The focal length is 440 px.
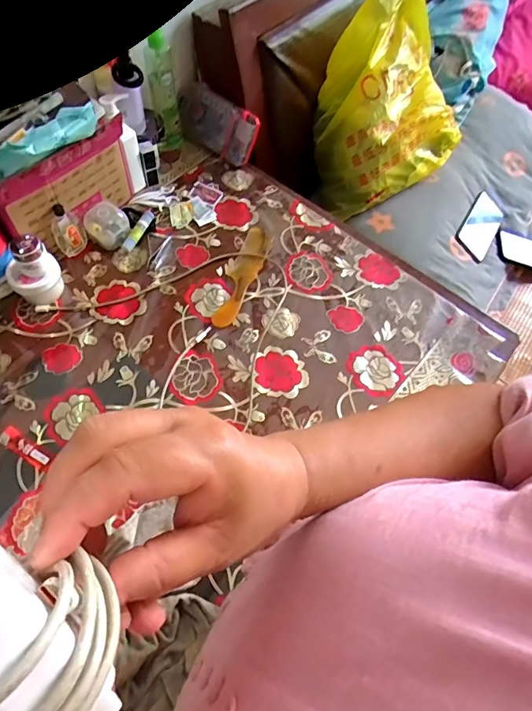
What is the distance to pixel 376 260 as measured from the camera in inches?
27.80

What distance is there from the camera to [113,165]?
65.0 centimetres

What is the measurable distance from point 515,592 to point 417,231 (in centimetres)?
78.7

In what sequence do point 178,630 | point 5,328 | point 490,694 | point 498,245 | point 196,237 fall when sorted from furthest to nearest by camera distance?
point 498,245
point 196,237
point 5,328
point 178,630
point 490,694

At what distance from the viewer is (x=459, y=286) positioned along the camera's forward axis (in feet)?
2.712

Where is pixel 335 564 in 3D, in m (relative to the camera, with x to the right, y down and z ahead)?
(0.032, 0.097, 0.207)

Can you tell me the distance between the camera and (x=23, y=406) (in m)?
0.562

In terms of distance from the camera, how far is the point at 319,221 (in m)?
0.743

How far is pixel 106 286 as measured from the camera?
65.7 cm

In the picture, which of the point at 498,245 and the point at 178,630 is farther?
the point at 498,245

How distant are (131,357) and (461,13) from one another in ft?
3.332

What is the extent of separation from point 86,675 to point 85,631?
0.036 feet

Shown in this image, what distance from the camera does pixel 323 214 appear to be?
0.764 meters

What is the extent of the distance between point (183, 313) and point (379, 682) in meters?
0.538

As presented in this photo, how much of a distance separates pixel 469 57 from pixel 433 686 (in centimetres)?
110.3

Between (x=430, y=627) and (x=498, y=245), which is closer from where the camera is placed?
(x=430, y=627)

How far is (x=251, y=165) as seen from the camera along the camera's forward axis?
2.567ft

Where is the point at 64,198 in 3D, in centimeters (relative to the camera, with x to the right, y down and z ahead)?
(-28.2, -21.9, 61.2)

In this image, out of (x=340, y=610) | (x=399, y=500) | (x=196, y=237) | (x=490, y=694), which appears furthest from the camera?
(x=196, y=237)

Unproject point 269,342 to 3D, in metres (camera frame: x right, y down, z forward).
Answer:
(0.006, -0.019, 0.631)

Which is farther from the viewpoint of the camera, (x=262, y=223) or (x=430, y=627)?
(x=262, y=223)

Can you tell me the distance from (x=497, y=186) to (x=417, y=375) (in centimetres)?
55.9

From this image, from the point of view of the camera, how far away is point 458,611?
168mm
